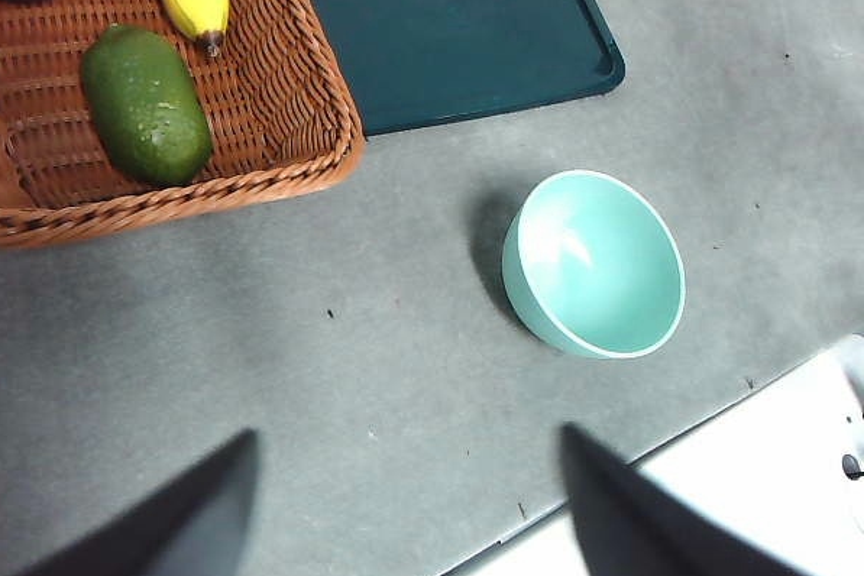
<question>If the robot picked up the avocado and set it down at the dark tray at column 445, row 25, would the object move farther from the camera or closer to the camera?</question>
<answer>farther</answer>
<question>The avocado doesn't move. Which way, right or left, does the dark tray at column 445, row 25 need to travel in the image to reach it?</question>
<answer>left</answer>
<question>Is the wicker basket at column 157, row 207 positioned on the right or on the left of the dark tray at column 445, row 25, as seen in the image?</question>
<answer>left</answer>
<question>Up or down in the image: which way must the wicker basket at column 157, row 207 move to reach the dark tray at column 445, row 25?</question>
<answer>up</answer>
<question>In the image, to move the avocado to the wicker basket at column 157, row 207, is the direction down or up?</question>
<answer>down</answer>
